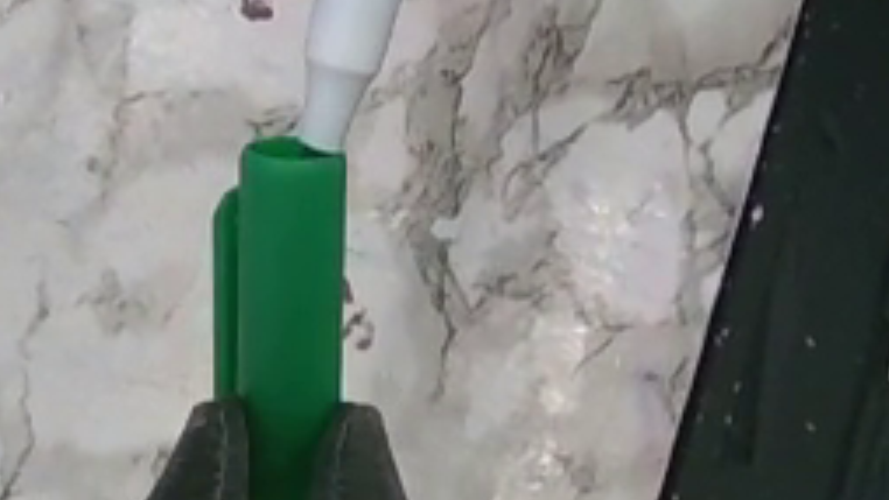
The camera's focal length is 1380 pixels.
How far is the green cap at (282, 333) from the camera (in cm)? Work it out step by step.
Actual size ≈ 1.3 cm
Edges: (219, 332), (342, 335)
Apparent size = √((342 - 219)² + (335 - 332)²) = 123 px
Distance = focal length · actual size / apparent size = 1380 · 1.3 / 123 = 14.6 cm
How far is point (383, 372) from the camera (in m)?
0.338
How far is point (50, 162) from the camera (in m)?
0.339
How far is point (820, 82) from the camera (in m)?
0.379
